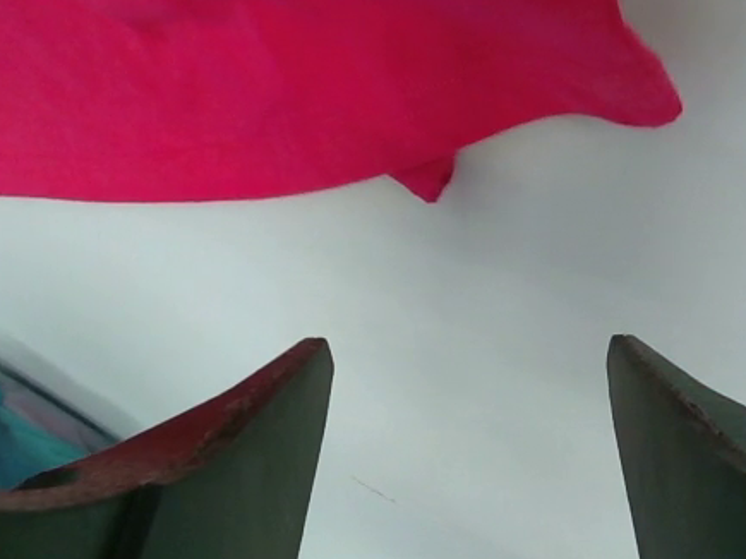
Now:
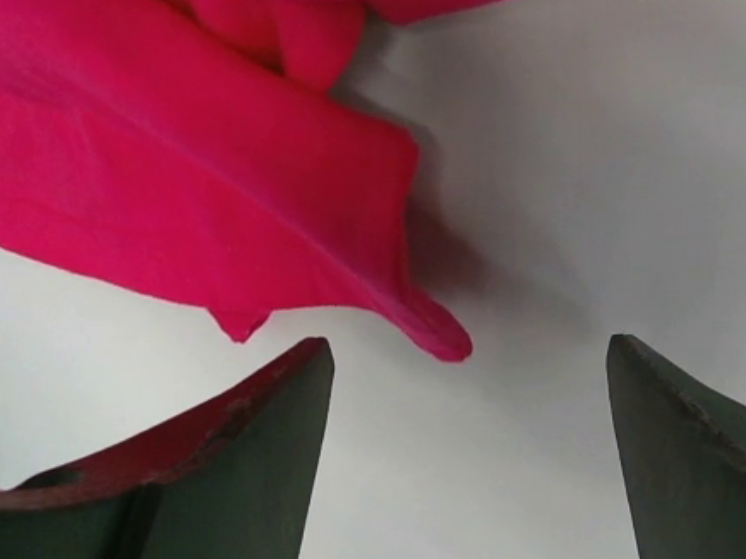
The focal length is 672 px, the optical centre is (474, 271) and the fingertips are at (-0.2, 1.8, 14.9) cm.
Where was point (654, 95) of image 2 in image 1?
out of view
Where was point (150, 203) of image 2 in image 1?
[319, 80]
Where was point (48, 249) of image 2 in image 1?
[227, 183]
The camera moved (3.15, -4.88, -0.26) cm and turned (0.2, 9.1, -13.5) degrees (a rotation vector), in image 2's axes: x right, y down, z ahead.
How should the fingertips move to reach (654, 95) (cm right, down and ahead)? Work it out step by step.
In image 1: out of view, so can't triangulate
Estimated depth ~ 13.4 cm
Right of the camera = (x - centre x) * depth / focal length = (654 - 474) * 13.4 / 672 = 3.6 cm
Down from the camera = (y - centre y) * depth / focal length = (95 - 271) * 13.4 / 672 = -3.5 cm
Offset = (right, down, depth) - fingertips = (3.6, -3.5, 13.4) - (-0.2, 1.8, 14.9) = (3.8, -5.3, -1.5) cm
Would closing now pinch that exact spot? no
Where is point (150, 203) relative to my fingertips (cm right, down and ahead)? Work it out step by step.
In image 1: (319, 80)
Lens distortion: small
Without the rotation = (319, 80) rotated by (-0.2, -9.1, 13.5) degrees = (255, 29)
Disparity in y = 29 - 203 = -174 px
Pixels from centre = 29 - 271 = -242 px
Depth = (focal length * move down - pixels from centre * move ahead) / disparity = (672 * (-4.88) - (-242) * (-0.26)) / (-174) = (-3279.36 - 62.92) / (-174) = -3342.28 / (-174) = 19.2 cm
Right of the camera = (x - centre x) * depth / focal length = (150 - 474) * 19.2 / 672 = -9.3 cm
Down from the camera = (y - centre y) * depth / focal length = (203 - 271) * 19.2 / 672 = -1.9 cm
Offset = (right, down, depth) - fingertips = (-9.3, -1.9, 19.2) - (-0.2, 1.8, 14.9) = (-9.1, -3.7, 4.3) cm
Would closing now pinch that exact spot? no
